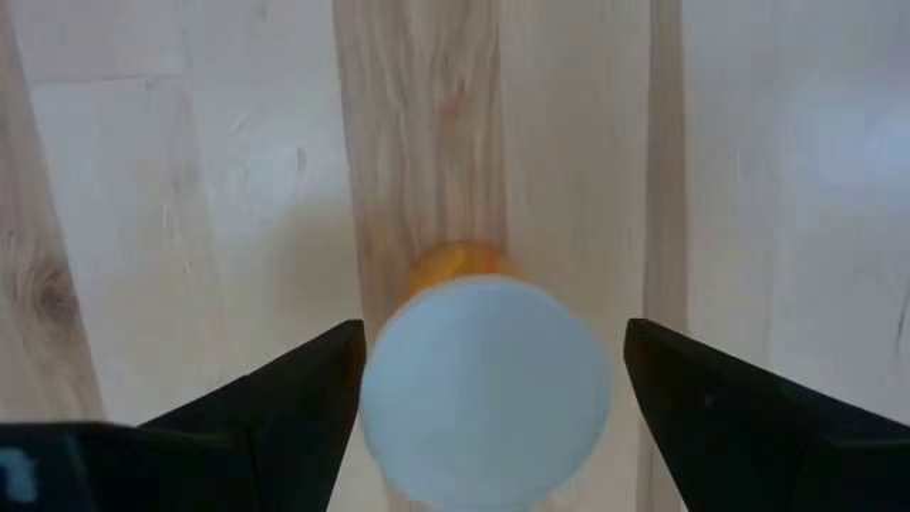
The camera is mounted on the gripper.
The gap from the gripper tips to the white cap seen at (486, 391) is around 1.1 in.
